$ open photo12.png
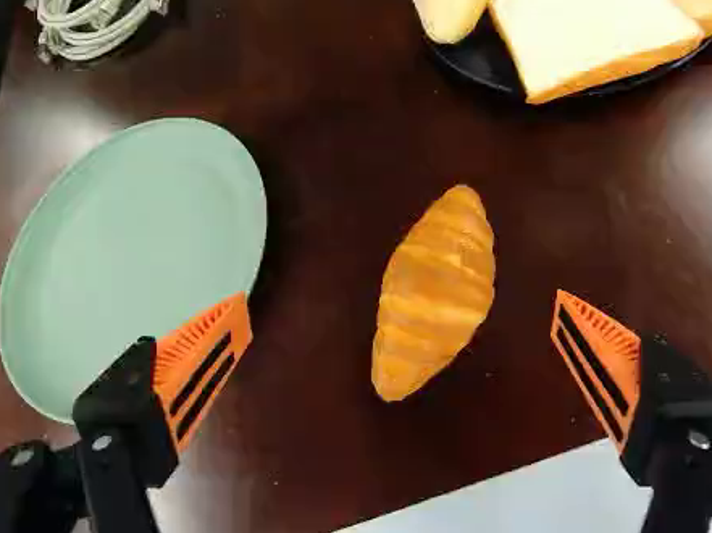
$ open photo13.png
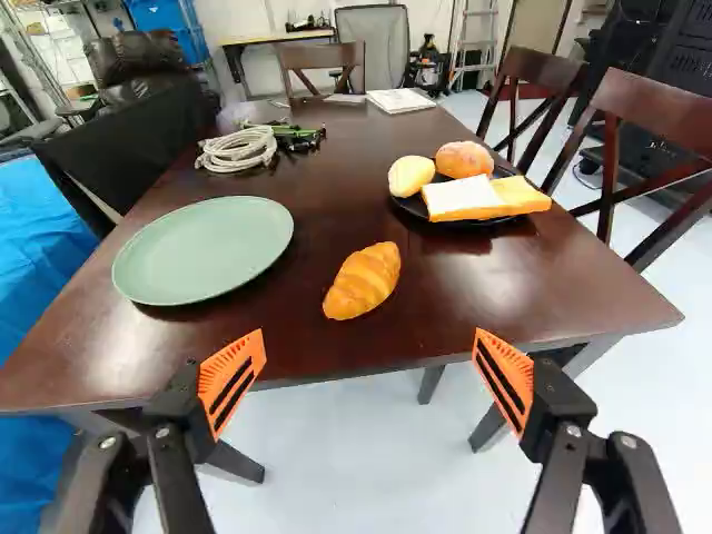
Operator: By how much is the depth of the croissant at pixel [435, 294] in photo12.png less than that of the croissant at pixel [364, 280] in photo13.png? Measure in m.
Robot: 0.081 m.
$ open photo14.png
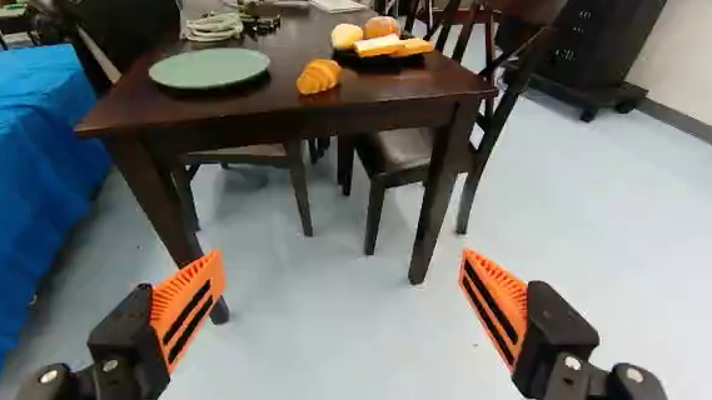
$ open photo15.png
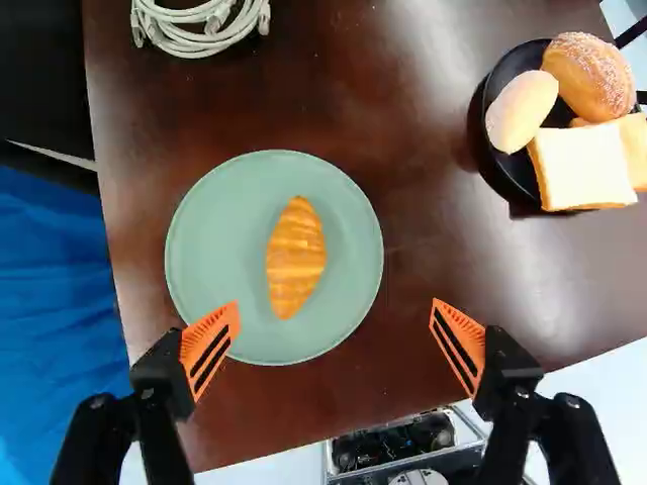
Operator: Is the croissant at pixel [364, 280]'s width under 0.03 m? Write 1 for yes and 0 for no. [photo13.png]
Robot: 0
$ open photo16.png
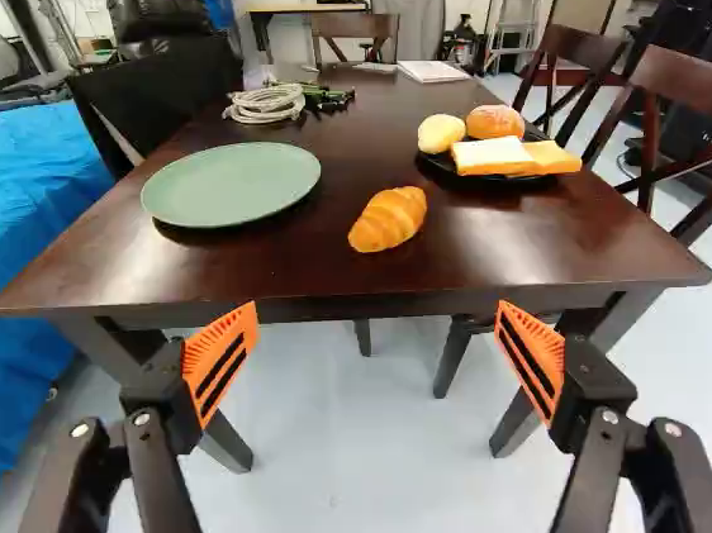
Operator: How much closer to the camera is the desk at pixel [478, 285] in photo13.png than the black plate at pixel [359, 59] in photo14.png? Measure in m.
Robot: 0.404 m.
